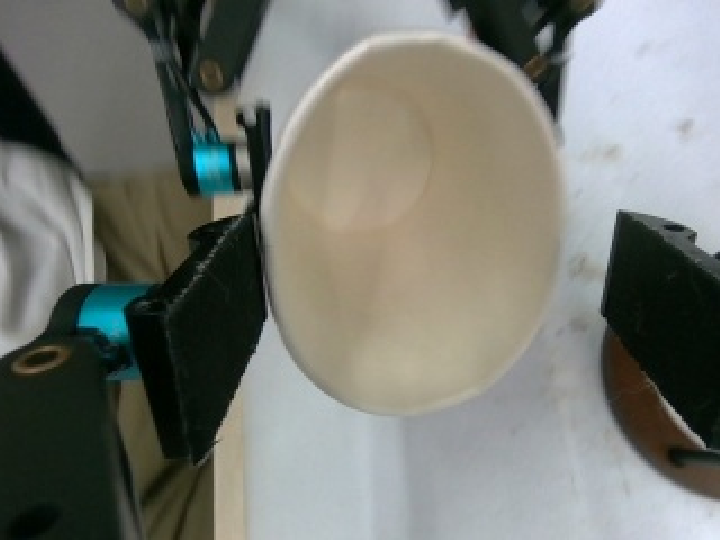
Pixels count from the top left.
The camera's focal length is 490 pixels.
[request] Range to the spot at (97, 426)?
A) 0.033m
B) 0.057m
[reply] B)
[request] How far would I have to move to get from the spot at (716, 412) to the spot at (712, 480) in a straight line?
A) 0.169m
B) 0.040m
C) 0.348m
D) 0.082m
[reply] A)
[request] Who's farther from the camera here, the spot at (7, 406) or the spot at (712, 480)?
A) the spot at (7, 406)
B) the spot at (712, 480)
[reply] B)
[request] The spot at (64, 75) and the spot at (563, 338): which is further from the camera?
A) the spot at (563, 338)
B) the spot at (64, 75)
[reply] B)
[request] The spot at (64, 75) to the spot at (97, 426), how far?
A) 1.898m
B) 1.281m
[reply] B)
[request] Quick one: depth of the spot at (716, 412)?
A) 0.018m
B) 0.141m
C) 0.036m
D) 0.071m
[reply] D)
